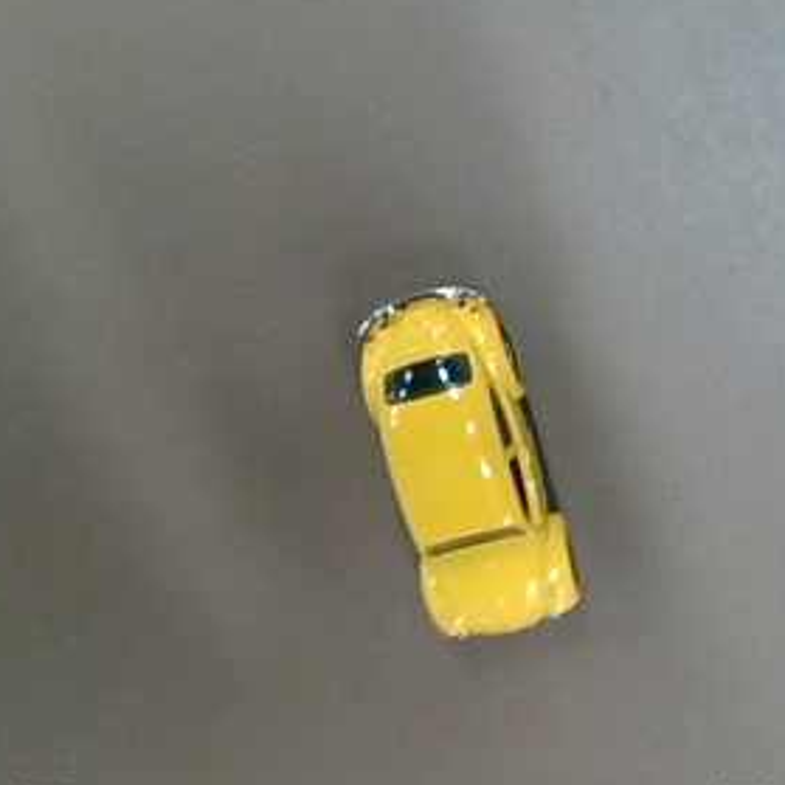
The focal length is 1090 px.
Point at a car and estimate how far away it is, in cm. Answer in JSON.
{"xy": [465, 471], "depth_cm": 31.1}
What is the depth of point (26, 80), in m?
0.340
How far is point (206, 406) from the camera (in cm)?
35.4
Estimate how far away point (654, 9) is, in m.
0.313
